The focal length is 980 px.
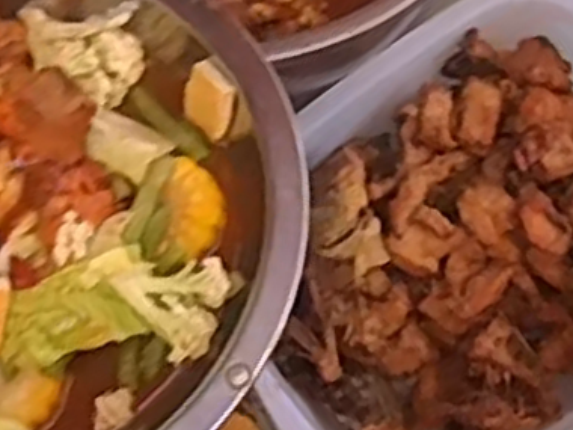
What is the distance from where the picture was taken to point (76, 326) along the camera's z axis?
1.423 ft

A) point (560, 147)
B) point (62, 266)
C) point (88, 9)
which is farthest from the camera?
point (560, 147)

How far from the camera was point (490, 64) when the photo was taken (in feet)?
2.16

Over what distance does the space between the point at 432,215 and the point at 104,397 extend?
266mm

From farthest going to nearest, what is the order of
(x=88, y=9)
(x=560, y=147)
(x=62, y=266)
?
(x=560, y=147) > (x=88, y=9) > (x=62, y=266)

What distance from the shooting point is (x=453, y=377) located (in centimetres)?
62.4

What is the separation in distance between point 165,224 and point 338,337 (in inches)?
7.65

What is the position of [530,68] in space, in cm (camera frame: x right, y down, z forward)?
(16.5, -9.9, 64.6)

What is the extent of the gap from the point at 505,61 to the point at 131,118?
29.1 cm

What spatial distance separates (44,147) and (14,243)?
0.04 metres

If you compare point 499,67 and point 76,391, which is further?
point 499,67

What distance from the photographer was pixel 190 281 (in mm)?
439

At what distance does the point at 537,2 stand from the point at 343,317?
0.25 m

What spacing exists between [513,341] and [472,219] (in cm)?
8.2

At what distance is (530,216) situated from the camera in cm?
60.6

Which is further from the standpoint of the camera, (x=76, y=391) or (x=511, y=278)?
(x=511, y=278)

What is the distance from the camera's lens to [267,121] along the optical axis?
45.1 centimetres

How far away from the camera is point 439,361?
643 millimetres

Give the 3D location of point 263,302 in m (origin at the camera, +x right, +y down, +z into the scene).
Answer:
(-0.009, 0.037, 0.427)

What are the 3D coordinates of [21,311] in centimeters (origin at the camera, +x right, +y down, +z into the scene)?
(-11.2, 4.1, 43.4)

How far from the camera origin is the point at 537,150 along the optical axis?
61.2 centimetres

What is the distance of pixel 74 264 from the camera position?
432 mm

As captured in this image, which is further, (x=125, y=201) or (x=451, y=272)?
(x=451, y=272)
